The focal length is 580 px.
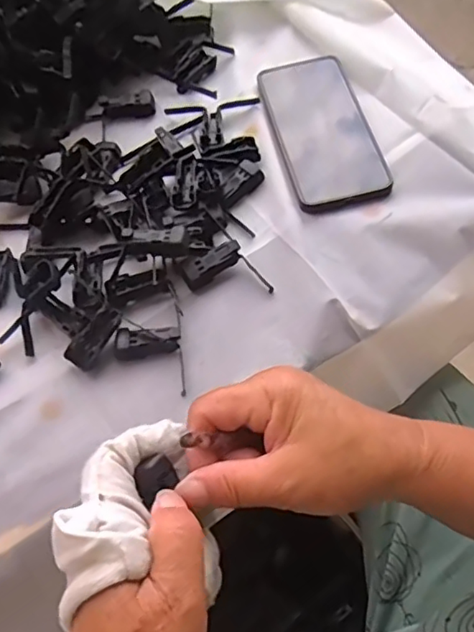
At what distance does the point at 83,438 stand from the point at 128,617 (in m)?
0.183

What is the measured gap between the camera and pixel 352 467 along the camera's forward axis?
257mm

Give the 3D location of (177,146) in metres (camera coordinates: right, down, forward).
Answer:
(-0.051, -0.144, 0.509)

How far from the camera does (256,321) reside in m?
0.424

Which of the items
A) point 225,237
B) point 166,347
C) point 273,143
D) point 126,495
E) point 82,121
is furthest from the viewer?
point 82,121

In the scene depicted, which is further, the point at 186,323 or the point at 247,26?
the point at 247,26

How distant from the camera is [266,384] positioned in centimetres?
27.4

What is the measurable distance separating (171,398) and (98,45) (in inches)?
13.53

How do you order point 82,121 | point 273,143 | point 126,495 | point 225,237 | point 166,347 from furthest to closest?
point 82,121 > point 273,143 > point 225,237 > point 166,347 > point 126,495

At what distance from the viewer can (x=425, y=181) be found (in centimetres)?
46.7

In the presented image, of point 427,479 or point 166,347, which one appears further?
point 166,347

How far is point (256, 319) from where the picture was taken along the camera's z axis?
425 mm

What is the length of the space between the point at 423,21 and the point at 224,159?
51.09 inches

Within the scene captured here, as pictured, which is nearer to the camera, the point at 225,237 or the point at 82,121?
the point at 225,237

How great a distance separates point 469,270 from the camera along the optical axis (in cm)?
43.5

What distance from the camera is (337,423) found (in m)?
0.262

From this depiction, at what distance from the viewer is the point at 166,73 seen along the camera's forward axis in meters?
0.559

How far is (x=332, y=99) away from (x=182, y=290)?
22.9 cm

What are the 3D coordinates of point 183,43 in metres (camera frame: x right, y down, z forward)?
(-0.051, -0.262, 0.584)

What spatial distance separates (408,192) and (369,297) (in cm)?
10.1

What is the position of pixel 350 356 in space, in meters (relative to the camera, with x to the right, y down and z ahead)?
(0.082, 0.030, 0.413)

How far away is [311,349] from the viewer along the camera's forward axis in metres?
0.407

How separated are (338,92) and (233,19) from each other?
142 millimetres
